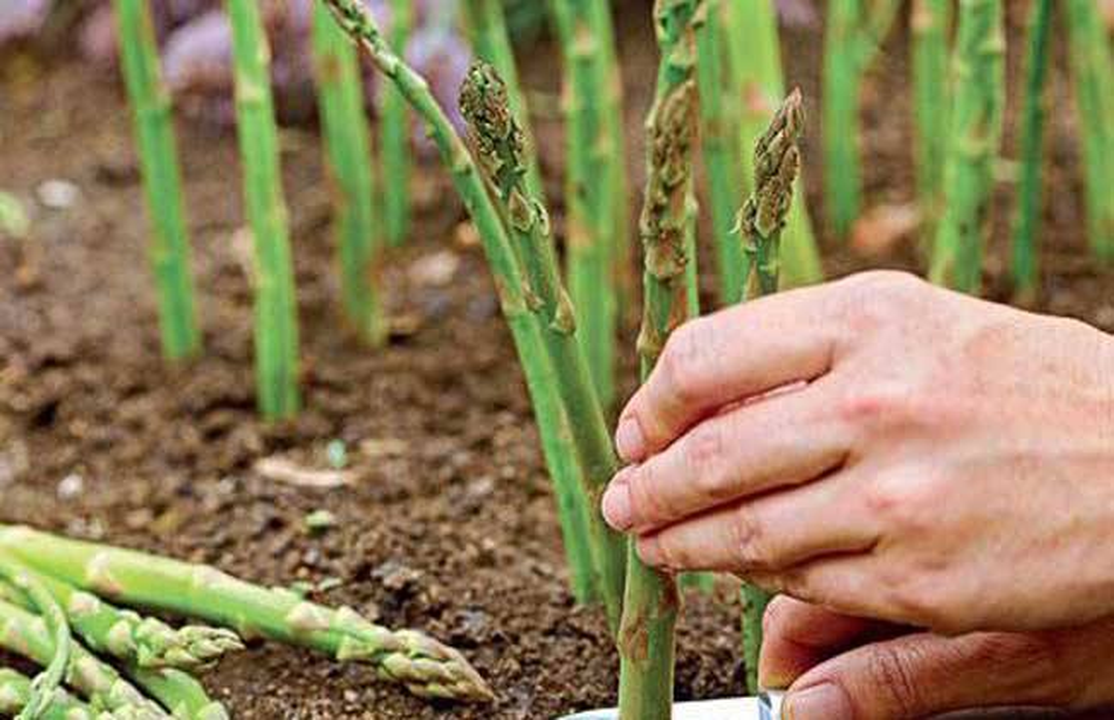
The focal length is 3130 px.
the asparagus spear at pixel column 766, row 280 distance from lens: 37.8 in.
